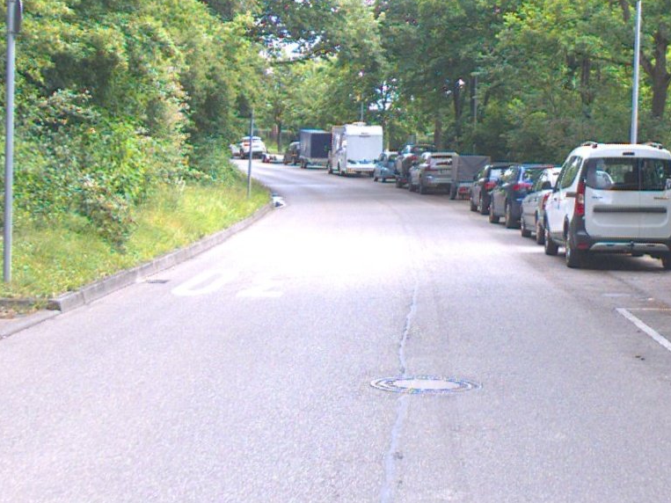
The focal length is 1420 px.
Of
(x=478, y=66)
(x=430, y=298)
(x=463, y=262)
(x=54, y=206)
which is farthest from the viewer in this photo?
(x=478, y=66)

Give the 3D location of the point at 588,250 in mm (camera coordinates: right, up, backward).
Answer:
(3828, 11, -21277)

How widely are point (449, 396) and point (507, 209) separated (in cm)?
2431

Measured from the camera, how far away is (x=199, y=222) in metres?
26.4

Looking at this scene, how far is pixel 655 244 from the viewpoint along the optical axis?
20657 millimetres

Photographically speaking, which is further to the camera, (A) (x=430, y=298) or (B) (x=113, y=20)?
(B) (x=113, y=20)

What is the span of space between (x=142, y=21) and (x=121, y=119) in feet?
15.6

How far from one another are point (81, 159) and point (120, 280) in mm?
4719

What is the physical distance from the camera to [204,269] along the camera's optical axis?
797 inches

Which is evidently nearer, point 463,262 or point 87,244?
point 87,244

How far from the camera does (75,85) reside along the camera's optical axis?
73.1 ft

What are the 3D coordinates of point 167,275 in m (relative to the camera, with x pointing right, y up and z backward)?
(-2.21, -0.30, -19.16)

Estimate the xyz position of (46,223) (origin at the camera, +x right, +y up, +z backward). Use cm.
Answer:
(-375, 36, -1893)

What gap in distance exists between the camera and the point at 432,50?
6425 cm

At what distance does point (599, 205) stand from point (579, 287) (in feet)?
10.9

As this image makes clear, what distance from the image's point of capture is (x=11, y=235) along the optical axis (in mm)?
14486

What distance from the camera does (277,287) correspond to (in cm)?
1741

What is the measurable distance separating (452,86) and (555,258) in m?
41.9

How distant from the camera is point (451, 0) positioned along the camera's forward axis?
51.9 metres

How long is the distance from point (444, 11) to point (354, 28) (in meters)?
4.74

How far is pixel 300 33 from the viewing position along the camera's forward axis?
5435cm

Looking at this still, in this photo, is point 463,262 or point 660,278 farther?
point 463,262

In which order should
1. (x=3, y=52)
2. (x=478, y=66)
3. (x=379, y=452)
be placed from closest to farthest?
(x=379, y=452)
(x=3, y=52)
(x=478, y=66)
